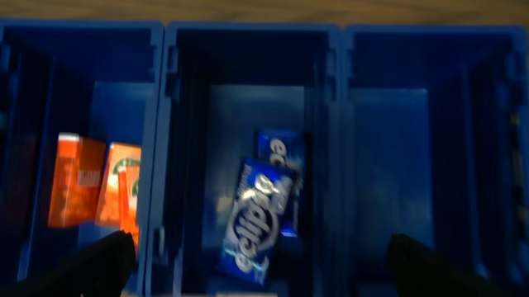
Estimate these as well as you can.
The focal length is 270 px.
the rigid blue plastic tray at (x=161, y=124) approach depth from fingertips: 0.061 m
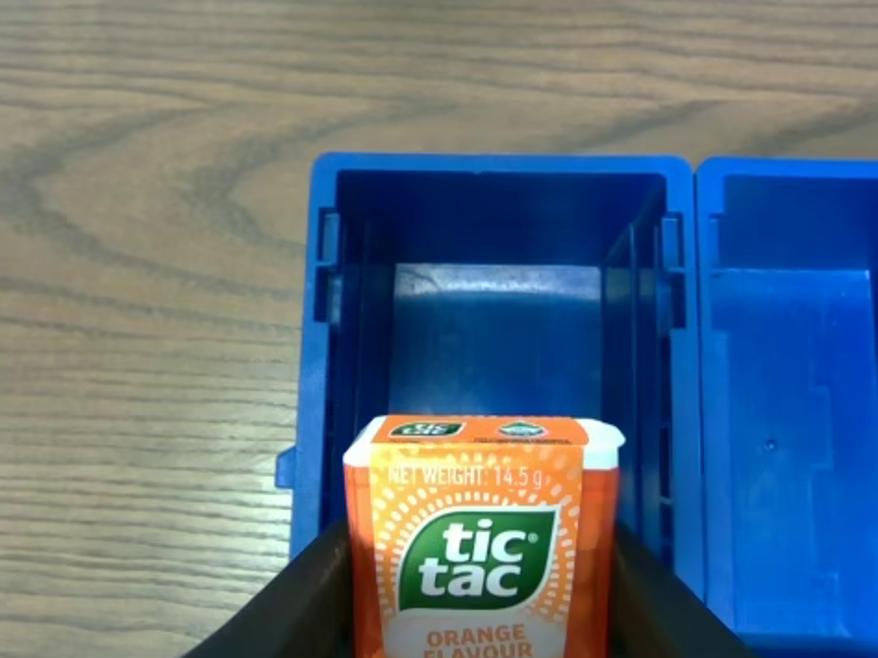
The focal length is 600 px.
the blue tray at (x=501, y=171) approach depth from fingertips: 0.087 m
